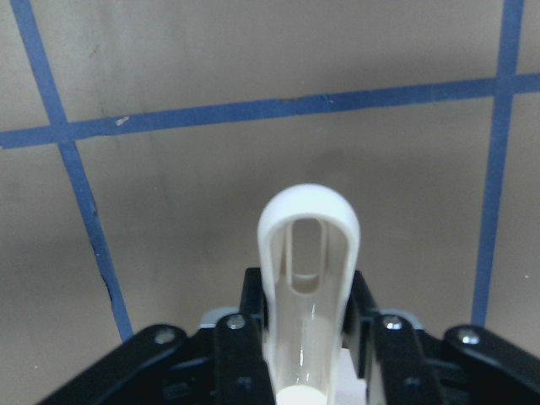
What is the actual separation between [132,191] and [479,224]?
0.666ft

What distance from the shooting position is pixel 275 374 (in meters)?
0.159

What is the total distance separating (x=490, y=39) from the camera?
0.637ft

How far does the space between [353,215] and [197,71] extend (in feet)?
0.397

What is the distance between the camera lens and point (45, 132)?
0.215m

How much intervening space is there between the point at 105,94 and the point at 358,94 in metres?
0.133

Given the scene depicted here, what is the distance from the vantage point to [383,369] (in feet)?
0.279

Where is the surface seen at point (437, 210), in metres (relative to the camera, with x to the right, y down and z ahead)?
(0.095, 0.005, 0.226)

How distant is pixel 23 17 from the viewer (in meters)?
0.195

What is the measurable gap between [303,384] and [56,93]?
0.190 m

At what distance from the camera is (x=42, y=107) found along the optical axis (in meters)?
0.210

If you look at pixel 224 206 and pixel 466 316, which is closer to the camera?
pixel 224 206

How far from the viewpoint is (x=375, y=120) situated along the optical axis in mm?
209

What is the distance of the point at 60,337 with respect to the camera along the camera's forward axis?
0.863 ft

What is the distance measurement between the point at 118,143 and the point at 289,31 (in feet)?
0.361

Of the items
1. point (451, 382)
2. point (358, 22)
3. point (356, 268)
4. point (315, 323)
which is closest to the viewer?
point (451, 382)

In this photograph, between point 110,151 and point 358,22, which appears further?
point 110,151

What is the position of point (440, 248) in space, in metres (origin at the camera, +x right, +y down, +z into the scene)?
(0.100, 0.028, 0.234)

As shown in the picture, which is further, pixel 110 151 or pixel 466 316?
pixel 466 316

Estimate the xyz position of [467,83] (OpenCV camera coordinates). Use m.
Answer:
(0.100, -0.061, 0.201)

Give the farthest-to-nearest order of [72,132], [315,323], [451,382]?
[72,132] > [315,323] > [451,382]

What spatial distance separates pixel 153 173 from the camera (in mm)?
222

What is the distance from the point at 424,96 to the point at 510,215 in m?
0.089
